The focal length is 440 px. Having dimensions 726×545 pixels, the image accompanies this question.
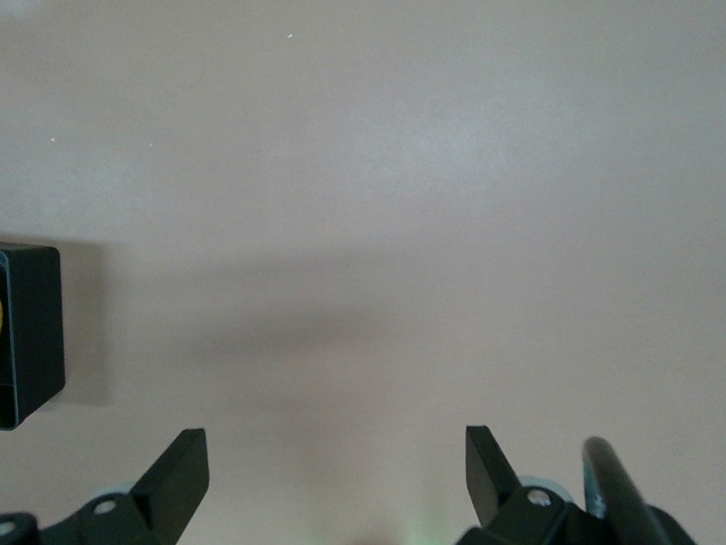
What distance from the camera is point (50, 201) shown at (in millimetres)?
622

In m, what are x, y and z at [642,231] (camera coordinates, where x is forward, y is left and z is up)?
(0.600, -0.382, 0.060)

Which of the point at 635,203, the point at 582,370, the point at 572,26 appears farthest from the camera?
the point at 582,370

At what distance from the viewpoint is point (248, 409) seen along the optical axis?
66.5cm

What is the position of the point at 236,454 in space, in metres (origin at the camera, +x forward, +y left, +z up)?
(0.679, 0.201, -0.280)

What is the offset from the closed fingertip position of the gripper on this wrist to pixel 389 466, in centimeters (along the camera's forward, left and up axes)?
(51.1, -4.8, -23.6)

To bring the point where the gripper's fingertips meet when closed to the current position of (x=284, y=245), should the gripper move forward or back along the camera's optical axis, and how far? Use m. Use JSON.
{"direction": "forward", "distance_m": 0.457}

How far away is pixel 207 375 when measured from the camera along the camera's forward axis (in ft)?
2.160

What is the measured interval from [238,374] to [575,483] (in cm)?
54.2

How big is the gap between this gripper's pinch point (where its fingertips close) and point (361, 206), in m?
0.470

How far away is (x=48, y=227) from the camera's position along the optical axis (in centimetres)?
62.8

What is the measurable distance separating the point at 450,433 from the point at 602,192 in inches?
16.03

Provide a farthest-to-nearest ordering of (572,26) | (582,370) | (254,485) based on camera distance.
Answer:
(254,485) → (582,370) → (572,26)

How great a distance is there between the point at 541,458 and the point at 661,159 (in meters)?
0.460

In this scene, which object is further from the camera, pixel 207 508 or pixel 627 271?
pixel 207 508

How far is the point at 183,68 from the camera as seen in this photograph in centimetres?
58.5

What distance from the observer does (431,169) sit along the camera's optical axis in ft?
1.957

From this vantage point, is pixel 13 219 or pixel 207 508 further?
pixel 207 508

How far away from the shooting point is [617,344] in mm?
630

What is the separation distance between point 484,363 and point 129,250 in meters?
0.541

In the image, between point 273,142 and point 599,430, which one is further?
point 599,430

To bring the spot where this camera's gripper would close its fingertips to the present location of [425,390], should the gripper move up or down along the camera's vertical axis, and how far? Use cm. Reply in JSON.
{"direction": "down", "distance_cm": 11.2}

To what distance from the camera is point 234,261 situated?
0.627 meters

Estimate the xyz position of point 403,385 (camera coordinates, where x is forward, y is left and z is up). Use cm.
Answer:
(65.1, -5.5, -16.5)

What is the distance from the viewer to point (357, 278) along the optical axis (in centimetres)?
62.6

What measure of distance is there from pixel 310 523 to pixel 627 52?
32.20 inches

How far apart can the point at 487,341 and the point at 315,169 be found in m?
0.344
